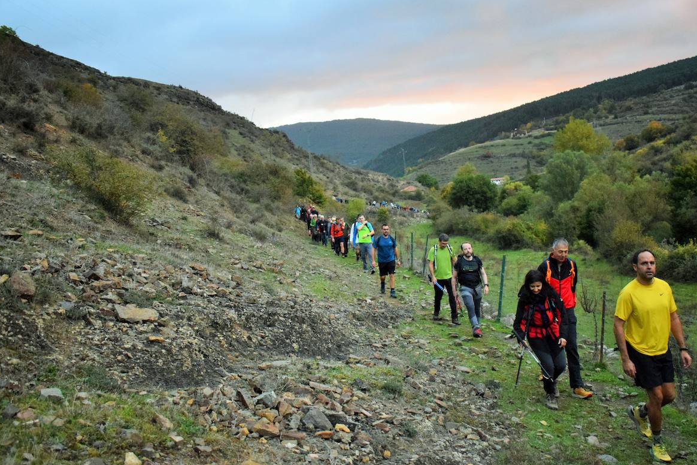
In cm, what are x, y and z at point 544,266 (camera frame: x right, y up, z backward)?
(253, -44, -619)

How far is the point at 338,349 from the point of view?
23.9ft

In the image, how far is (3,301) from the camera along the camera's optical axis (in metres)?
5.04

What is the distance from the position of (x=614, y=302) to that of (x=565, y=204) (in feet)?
51.5

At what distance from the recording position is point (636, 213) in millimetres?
23941

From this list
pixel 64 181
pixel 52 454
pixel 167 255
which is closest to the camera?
pixel 52 454

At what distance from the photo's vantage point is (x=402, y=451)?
173 inches

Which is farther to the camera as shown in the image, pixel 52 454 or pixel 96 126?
pixel 96 126

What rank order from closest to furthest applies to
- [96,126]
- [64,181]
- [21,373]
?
1. [21,373]
2. [64,181]
3. [96,126]

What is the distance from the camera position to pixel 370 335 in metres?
8.55

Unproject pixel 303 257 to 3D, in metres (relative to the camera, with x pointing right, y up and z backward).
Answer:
(-1.45, -0.82, -15.81)

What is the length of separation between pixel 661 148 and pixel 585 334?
46.3m

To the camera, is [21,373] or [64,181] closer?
[21,373]

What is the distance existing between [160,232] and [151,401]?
8671mm

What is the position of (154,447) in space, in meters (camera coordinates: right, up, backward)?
(-1.39, -1.55, -3.60)

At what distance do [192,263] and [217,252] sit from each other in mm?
2925

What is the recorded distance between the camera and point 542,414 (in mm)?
5728

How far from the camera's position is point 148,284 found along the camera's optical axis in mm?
7041

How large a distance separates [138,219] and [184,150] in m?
16.6

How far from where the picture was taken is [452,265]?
940cm

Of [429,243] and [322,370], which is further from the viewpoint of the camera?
[429,243]

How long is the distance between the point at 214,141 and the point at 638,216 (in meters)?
29.1

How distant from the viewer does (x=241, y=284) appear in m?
8.92
